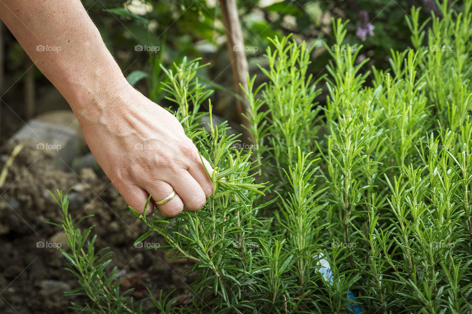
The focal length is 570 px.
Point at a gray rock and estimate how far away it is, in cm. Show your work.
Pixel: (50, 140)
Opposite edges: (21, 128), (77, 151)
Span in pixels = sqrt((77 - 21)^2 + (151 - 128)^2) = 61 px
Physical span ≈ 9.9 cm
Depth = focal length * physical span / span in pixels = 570 * 9.9 / 61 = 92.5 cm
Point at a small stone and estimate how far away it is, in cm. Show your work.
Pixel: (54, 286)
Opposite edges: (39, 283), (70, 288)
Span in pixels = sqrt((70 - 39)^2 + (288 - 283)^2) = 31 px
Physical span ≈ 3.4 cm
Depth = focal length * physical span / span in pixels = 570 * 3.4 / 31 = 62.5 cm
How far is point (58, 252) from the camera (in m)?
0.670
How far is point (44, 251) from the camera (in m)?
0.677
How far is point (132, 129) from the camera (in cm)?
39.7
